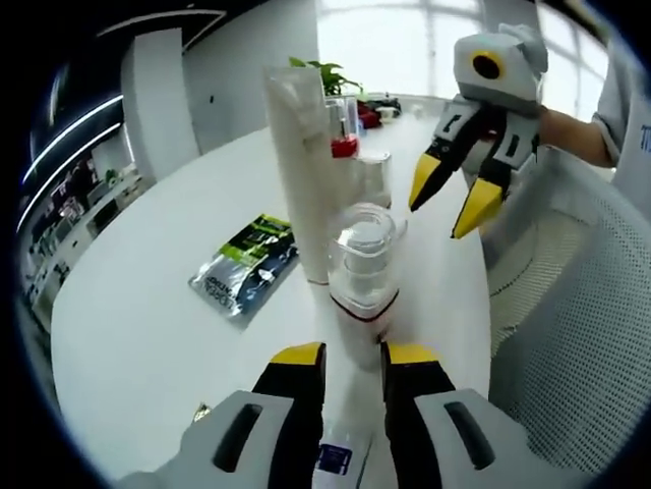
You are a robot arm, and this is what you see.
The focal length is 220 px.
Measured from the camera, pixel 307,313 is 0.19 metres away.
Relative to the camera, pixel 261,212 is deeper than pixel 316,326 by 0.15 metres.
Between pixel 261,212 and pixel 316,326, the distance is 0.23 metres.
Seen from the camera, of pixel 255,365 and pixel 256,137 the further one is pixel 256,137.
